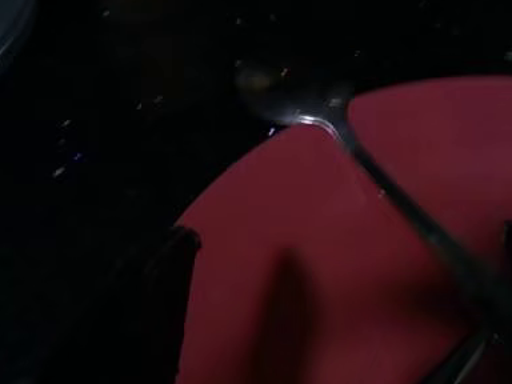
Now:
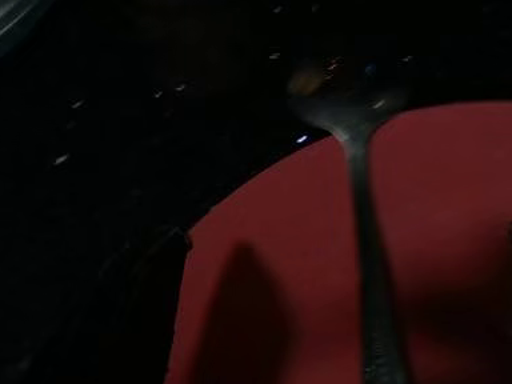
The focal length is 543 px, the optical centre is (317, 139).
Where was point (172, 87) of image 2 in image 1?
[151, 99]
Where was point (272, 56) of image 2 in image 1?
[236, 64]
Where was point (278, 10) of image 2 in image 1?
[239, 22]
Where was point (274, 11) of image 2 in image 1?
[235, 23]
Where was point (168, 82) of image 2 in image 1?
[147, 94]
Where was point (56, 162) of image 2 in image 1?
[55, 174]
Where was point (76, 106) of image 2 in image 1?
[65, 124]
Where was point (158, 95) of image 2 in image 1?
[138, 107]
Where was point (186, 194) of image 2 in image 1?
[174, 188]
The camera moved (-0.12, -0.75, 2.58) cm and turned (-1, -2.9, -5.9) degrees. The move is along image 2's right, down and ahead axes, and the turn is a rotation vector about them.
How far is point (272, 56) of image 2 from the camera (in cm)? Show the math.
Match in image 1: (236, 64)
Lens distortion: small
Corrected for the turn = (236, 64) rotated by (1, 2.9, 5.9) degrees = (272, 48)
Shift in y = 48 - 56 = -8 px, too small to triangulate
Depth by eye ≈ 21.6 cm
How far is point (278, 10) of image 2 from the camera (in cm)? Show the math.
Match in image 1: (239, 22)
Lens distortion: small
Corrected for the turn = (239, 22) rotated by (1, 2.9, 5.9) degrees = (279, 7)
Shift in y = 7 - 10 = -3 px, too small to triangulate
Depth by eye ≈ 23.9 cm
